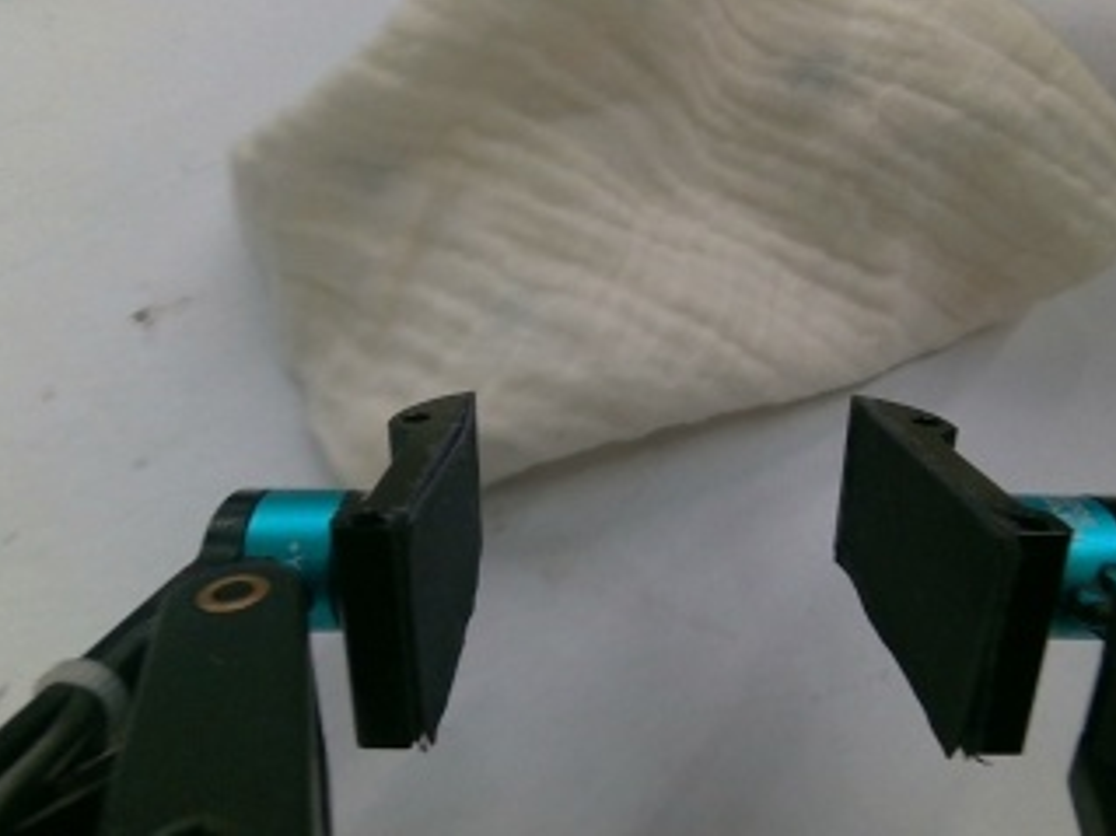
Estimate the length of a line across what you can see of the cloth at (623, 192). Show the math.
True size ≈ 16.2 cm
Opposite edges: (274, 285), (1086, 71)
Apparent size = √((1086 - 274)² + (285 - 71)²) = 840 px
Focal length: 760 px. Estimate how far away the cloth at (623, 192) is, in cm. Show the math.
Depth = focal length · true size / apparent size = 760 · 16.2 / 840 = 14.7 cm
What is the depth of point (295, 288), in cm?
15.9
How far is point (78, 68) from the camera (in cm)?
24.8
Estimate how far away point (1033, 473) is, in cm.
16.4
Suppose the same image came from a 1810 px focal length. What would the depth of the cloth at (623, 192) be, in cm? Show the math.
Depth = focal length · true size / apparent size = 1810 · 16.2 / 840 = 34.9 cm
